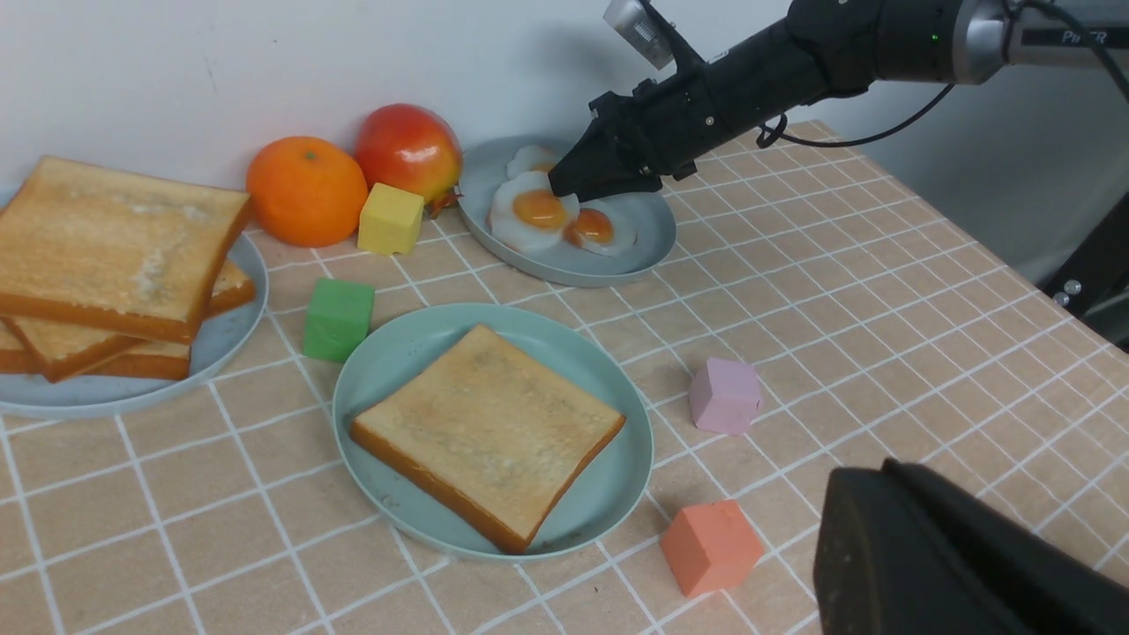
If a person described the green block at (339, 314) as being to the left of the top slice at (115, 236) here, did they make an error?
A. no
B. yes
B
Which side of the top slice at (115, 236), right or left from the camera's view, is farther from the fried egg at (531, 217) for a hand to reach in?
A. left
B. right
A
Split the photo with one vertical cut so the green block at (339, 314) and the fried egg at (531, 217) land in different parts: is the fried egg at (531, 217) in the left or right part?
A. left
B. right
B
